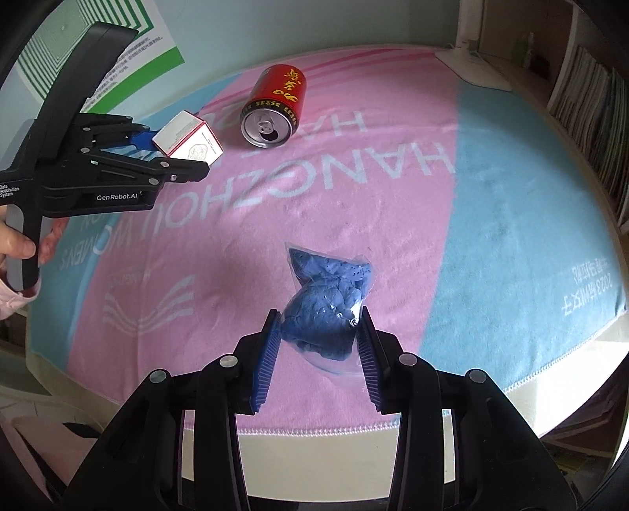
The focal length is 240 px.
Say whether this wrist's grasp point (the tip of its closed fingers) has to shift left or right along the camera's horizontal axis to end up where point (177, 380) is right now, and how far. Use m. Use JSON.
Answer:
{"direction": "left", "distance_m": 0.049}

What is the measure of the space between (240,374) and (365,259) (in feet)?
0.45

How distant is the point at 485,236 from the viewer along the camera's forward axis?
0.568ft

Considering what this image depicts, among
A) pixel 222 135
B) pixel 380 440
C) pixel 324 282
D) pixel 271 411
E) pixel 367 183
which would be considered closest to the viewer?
pixel 324 282

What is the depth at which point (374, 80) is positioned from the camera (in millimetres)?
286

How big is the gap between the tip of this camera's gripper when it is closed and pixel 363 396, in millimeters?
71

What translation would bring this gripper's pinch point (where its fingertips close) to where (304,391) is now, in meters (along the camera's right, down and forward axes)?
(-0.011, 0.061, 0.025)

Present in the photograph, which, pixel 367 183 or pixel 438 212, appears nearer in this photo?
pixel 438 212

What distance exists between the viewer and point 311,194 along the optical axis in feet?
0.71

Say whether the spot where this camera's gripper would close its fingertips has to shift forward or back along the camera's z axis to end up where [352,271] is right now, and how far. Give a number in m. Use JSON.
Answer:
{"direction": "back", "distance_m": 0.020}

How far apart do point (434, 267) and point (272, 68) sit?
0.934 feet

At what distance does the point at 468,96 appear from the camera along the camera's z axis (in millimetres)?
251

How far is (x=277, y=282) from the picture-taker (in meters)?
0.19

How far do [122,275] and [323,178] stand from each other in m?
0.27

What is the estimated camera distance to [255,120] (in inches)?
8.23

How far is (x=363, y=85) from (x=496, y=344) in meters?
0.35

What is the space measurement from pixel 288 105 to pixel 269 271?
163mm

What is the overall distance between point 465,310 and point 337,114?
25.4 centimetres

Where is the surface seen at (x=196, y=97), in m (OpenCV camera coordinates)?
(-0.251, -0.329, 0.372)

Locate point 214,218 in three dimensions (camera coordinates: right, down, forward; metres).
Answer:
(-0.104, -0.038, 0.227)

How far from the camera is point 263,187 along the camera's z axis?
0.755 feet

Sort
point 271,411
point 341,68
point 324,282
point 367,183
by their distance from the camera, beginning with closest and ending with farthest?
1. point 324,282
2. point 271,411
3. point 367,183
4. point 341,68

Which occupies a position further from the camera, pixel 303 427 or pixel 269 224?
pixel 269 224

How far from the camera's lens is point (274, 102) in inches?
7.76

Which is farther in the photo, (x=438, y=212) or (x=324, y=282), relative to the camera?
(x=438, y=212)

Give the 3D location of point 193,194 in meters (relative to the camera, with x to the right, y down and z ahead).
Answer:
(-0.145, -0.072, 0.249)

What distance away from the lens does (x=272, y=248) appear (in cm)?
20.2
